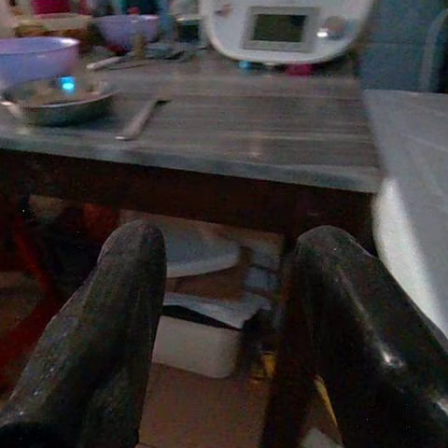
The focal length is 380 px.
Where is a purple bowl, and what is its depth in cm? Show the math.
Pixel: (118, 28)
Endpoints: (100, 32), (158, 32)
Size in pixels = 158 - 100 = 58 px
True size ≈ 13.1 cm
Distance from the camera = focal length · true size / size in pixels = 380 · 13.1 / 58 = 85.8 cm
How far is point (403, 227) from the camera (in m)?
0.275
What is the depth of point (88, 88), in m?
0.522
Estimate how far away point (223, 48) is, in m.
0.701
